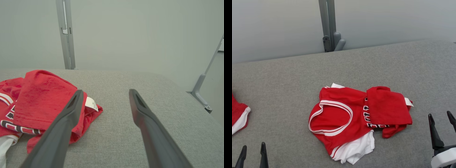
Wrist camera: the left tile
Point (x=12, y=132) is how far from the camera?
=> 17.2 cm.
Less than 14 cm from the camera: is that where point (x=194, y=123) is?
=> No.
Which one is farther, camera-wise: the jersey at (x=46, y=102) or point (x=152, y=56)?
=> Point (x=152, y=56).
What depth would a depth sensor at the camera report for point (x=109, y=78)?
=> 41.3 cm.
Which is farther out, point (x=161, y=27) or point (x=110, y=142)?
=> Point (x=161, y=27).
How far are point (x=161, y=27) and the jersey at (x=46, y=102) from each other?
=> 72.7 cm.
